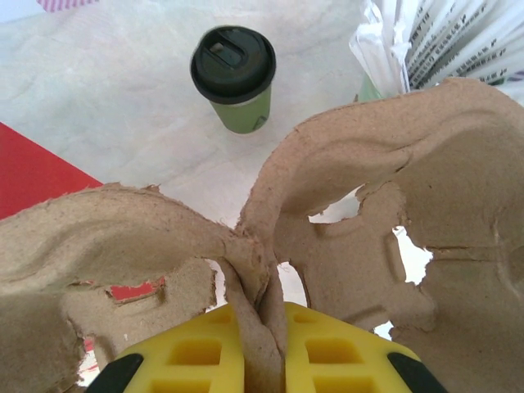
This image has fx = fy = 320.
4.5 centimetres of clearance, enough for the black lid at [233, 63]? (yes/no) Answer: no
